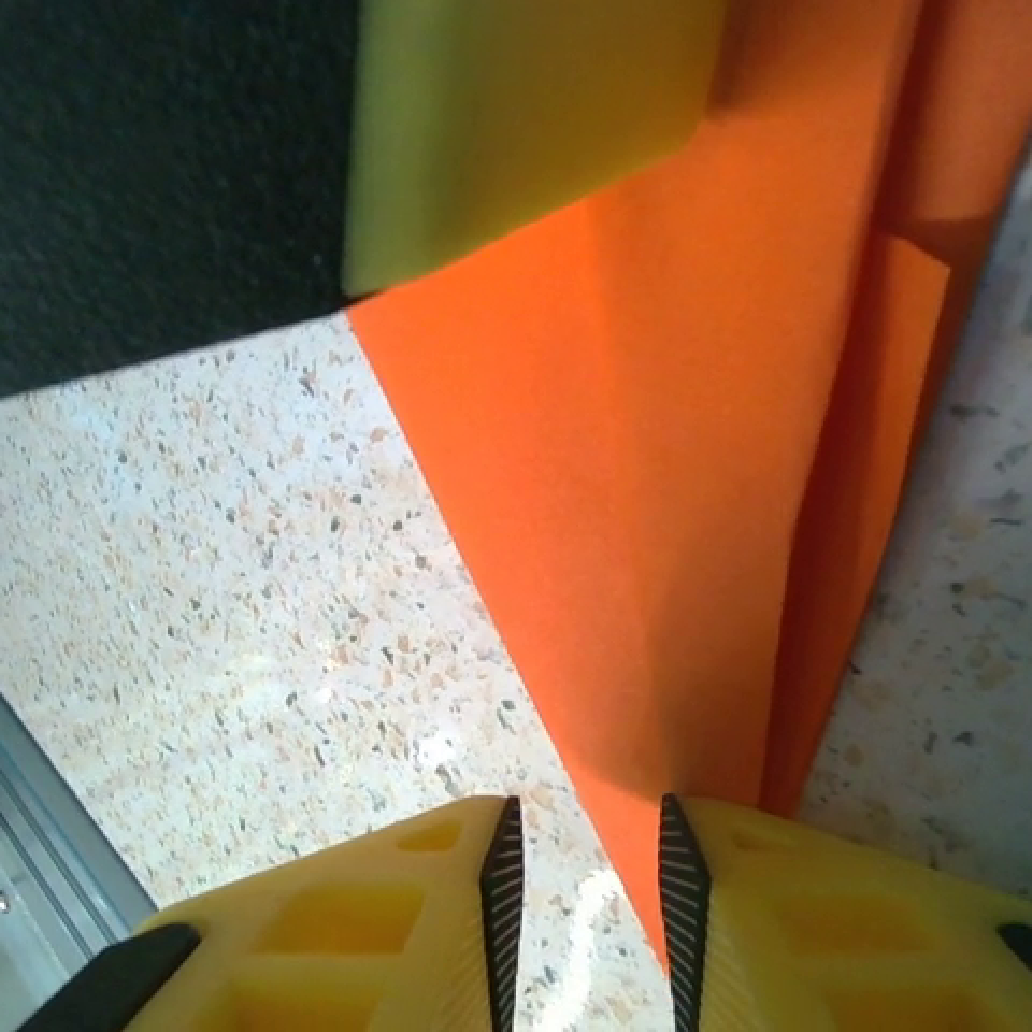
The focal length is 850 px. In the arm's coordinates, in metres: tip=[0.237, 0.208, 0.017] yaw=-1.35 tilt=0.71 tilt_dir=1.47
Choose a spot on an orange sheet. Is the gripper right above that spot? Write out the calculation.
Orange sheet: at (626, 388)
Going straight down, the gripper lands at: (646, 795)
Error right in the picture: about -0.002 m
Error up in the picture: about 0.049 m
Picture right, in the arm's axes = (cos(yaw), sin(yaw)) = (cos(-1.35), sin(-1.35)) = (0.219, -0.976)
Picture up, in the arm's axes = (-sin(yaw), cos(yaw)) = (0.976, 0.219)
Move = error right * picture right + error up * picture up = -0.002 * (0.219, -0.976) + 0.049 * (0.976, 0.219) = (0.047, 0.013) m
New position = tip + move = (0.237, 0.208) + (0.047, 0.013) = (0.284, 0.221) m
Distance to move = sqrt(0.047^2 + 0.013^2) = 0.049 m
Lined up (within 0.02 m)? 0.049 >= 0.02, so no
